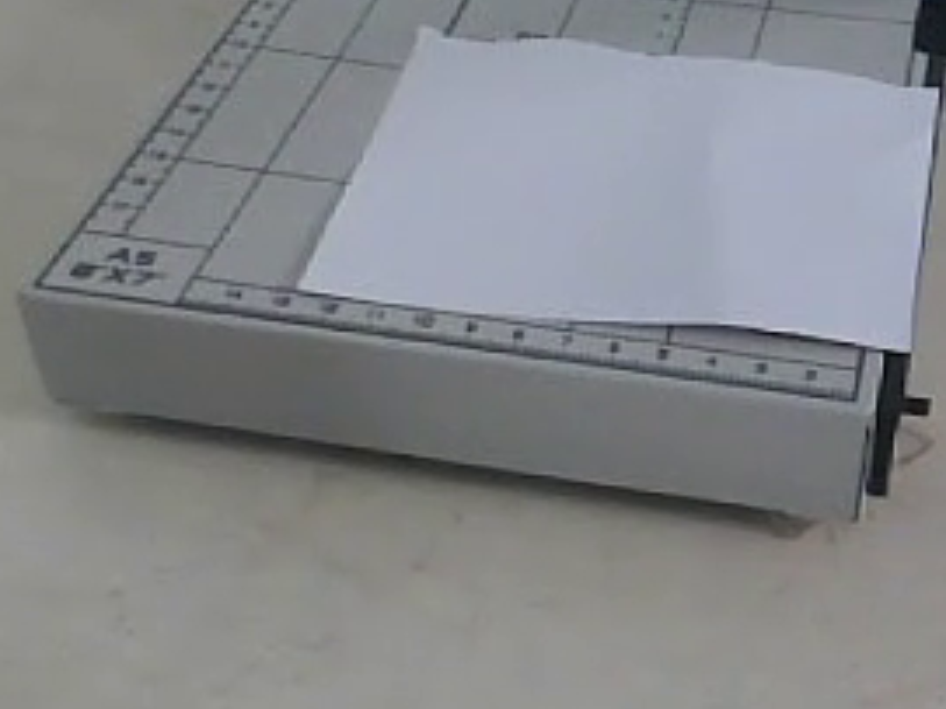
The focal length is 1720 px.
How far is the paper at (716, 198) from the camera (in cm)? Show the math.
Physical span ≈ 12.9 cm
Opposite edges: (360, 160), (922, 220)
Span in pixels = √((922 − 360)² + (220 − 160)²) = 565 px
Depth = focal length × physical span / span in pixels = 1720 × 12.9 / 565 = 39.3 cm
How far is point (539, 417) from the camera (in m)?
0.354
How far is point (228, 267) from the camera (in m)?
0.366
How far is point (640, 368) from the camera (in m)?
0.346
